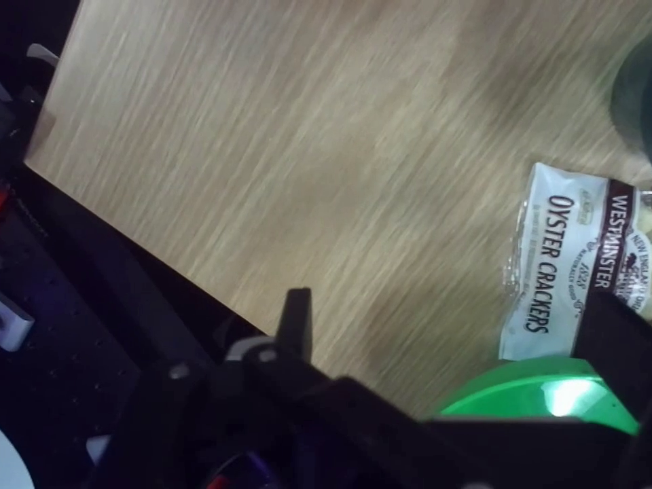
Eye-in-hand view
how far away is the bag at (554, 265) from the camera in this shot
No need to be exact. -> 0.22 metres.
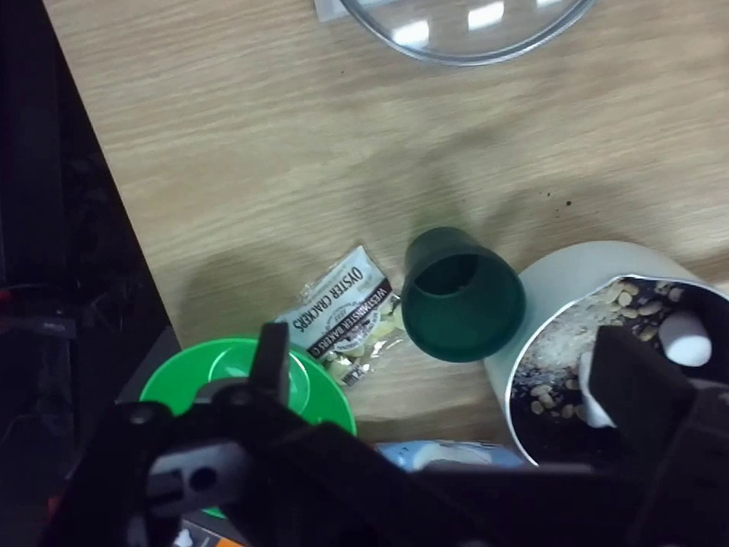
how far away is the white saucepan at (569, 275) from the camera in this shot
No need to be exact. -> 0.37 metres.
